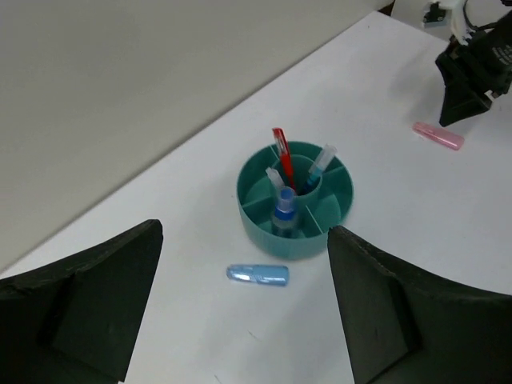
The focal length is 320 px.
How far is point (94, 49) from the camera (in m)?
0.355
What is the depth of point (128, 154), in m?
0.495
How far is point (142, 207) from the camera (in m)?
0.500
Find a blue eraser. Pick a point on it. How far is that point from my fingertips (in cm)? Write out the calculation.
Where the fingertips would meet: at (243, 230), depth: about 14.9 cm
Blue eraser: at (267, 275), depth: about 42.3 cm
Forward = object depth - fingertip depth = 42.3 - 14.9 = 27.4 cm
Right of the fingertips: about 2.2 cm
Down from the fingertips: about 9.2 cm
Distance = sqrt(forward^2 + right^2 + down^2) = sqrt(27.4^2 + 2.2^2 + 9.2^2) = 29.0 cm
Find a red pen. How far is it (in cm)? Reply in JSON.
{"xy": [283, 150], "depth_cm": 38.0}
